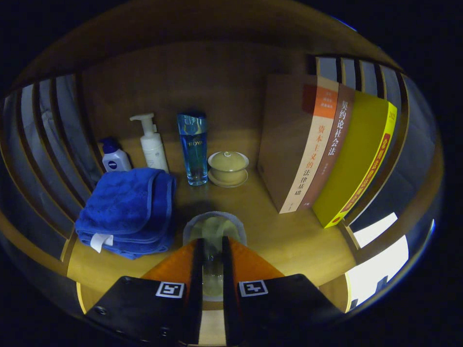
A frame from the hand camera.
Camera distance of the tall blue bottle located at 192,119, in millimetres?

Roughly 258 millimetres.

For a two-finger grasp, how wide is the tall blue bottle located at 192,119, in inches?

Roughly 1.9 inches.

